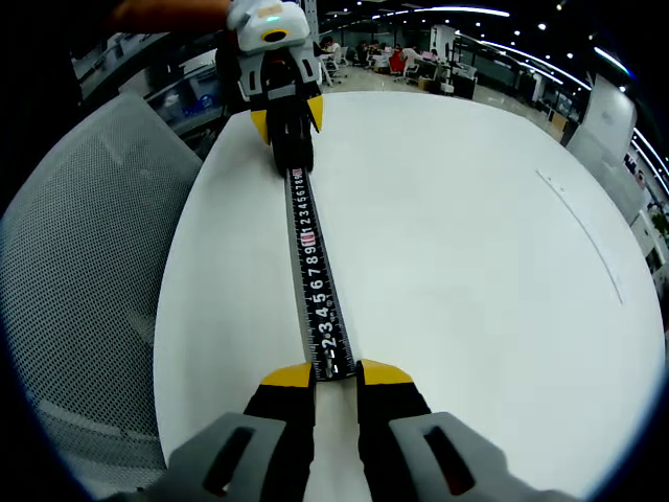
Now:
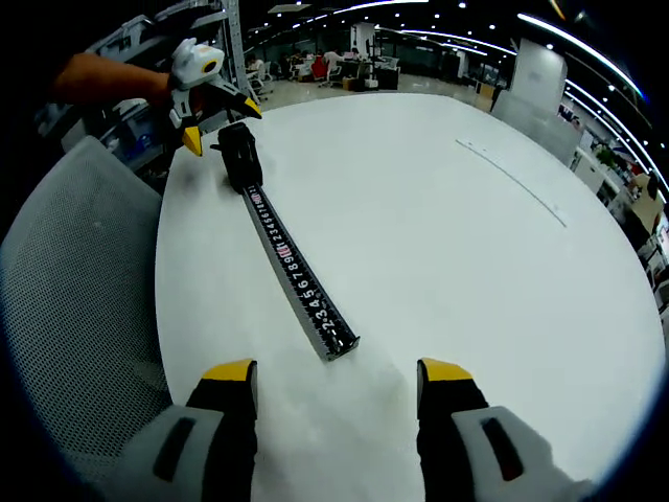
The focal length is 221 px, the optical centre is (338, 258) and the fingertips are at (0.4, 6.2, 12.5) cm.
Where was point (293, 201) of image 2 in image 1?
[340, 189]
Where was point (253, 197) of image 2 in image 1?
[294, 174]
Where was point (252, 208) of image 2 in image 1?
[289, 185]
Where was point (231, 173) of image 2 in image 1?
[276, 148]
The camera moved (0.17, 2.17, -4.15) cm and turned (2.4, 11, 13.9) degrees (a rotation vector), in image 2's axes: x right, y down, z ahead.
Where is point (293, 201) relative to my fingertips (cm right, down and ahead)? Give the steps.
Match in image 1: (340, 189)
Lens distortion: too large to triangulate
Depth by eye ≈ 25.5 cm
Right of the camera ≈ -5.4 cm
Down from the camera ≈ -6.8 cm
Offset = (right, down, depth) − fingertips = (-5.4, -6.8, 25.5) − (0.4, 6.2, 12.5) = (-5.8, -13.0, 13.0) cm
Between the fingers? no
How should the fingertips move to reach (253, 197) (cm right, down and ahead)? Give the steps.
Match in image 1: (294, 174)
Lens distortion: too large to triangulate
Depth by eye ≈ 24.8 cm
Right of the camera ≈ -10.3 cm
Down from the camera ≈ -7.4 cm
Offset = (right, down, depth) − fingertips = (-10.3, -7.4, 24.8) − (0.4, 6.2, 12.5) = (-10.7, -13.6, 12.3) cm
Between the fingers? no
